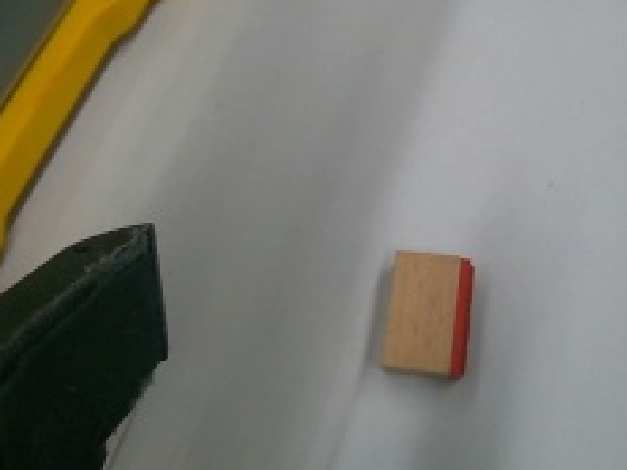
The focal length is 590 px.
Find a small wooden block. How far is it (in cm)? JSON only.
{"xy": [430, 316], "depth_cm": 17.7}
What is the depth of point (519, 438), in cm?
17.6
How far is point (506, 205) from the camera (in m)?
0.205
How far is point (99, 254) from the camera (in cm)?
7.8
